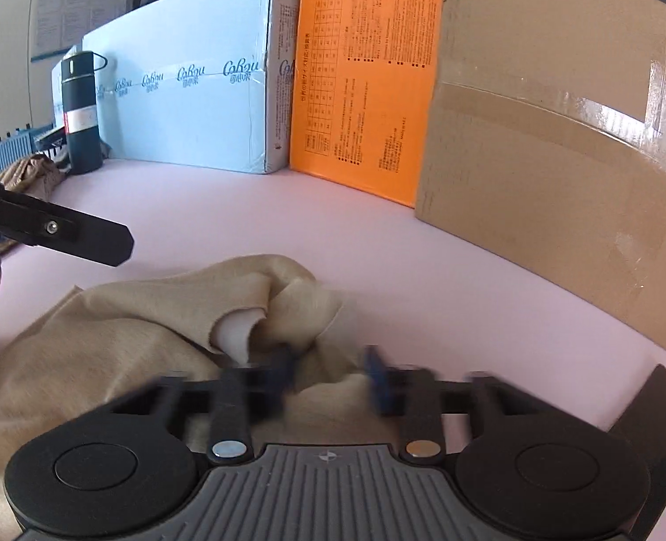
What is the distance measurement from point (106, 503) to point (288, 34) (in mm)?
453

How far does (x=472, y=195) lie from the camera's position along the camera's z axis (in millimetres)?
278

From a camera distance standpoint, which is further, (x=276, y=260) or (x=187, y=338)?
(x=276, y=260)

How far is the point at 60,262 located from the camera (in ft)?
0.735

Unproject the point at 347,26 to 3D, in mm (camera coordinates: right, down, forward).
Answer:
(19, -280, 304)

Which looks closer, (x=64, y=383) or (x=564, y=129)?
(x=64, y=383)

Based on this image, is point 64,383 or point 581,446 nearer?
point 581,446

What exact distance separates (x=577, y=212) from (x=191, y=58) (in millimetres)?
487

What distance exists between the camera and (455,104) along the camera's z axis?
0.820 feet

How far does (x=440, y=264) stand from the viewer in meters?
0.265

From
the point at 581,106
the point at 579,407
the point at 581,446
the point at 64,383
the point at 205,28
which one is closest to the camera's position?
the point at 581,446

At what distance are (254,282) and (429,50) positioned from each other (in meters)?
0.286

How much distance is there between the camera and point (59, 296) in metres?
0.187

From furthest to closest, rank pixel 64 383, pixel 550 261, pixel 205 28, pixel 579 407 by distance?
pixel 205 28 > pixel 550 261 > pixel 579 407 > pixel 64 383

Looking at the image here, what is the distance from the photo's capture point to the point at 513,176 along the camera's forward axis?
0.796 ft

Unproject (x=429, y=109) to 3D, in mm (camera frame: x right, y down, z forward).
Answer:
(89, -148, 269)

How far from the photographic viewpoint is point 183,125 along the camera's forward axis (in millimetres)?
420

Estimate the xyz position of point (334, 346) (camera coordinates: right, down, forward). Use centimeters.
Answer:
(0.1, 3.3, 14.1)

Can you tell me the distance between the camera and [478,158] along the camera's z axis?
10.18 inches

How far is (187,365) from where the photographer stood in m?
0.123

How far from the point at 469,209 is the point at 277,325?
0.223 meters

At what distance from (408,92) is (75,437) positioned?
0.362 meters

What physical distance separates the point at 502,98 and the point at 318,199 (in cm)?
22.1
